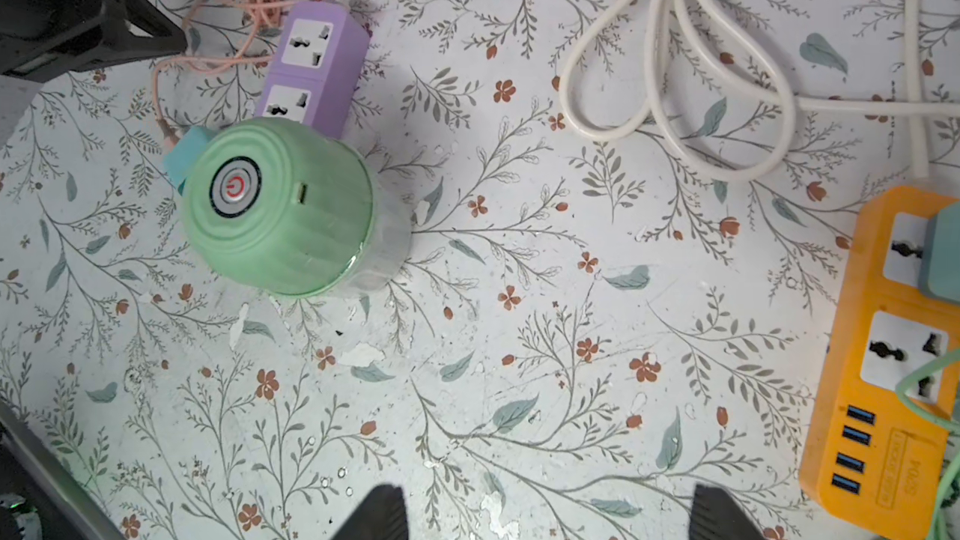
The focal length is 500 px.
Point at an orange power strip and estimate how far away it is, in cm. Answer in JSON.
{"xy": [870, 470], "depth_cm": 24.0}
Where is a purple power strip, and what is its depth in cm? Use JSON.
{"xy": [316, 64], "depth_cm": 35.9}
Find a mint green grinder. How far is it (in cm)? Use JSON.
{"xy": [296, 224], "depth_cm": 24.4}
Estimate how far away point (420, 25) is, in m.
0.382
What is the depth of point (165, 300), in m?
0.379
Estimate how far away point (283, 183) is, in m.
0.243
